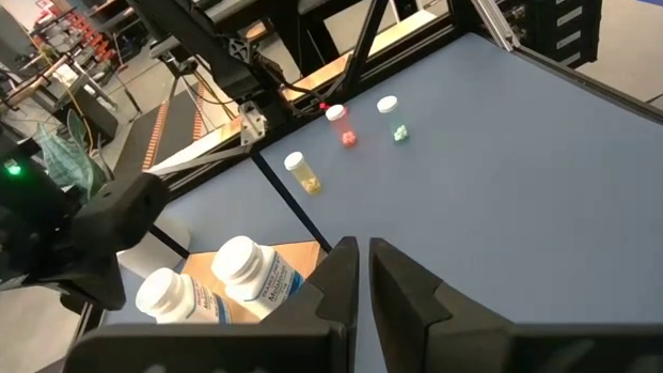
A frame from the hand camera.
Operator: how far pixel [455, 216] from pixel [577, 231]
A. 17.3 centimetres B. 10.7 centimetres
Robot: B.
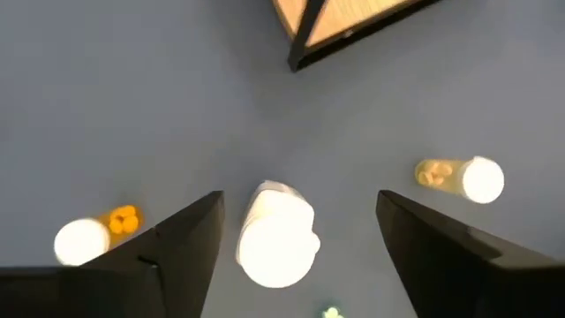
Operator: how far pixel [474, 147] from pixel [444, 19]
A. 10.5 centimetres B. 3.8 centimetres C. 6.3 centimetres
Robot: A.
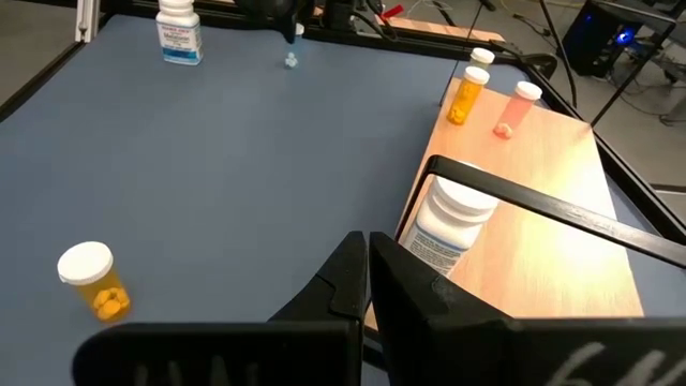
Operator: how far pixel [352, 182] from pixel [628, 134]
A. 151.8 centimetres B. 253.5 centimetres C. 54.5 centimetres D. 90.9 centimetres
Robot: B.
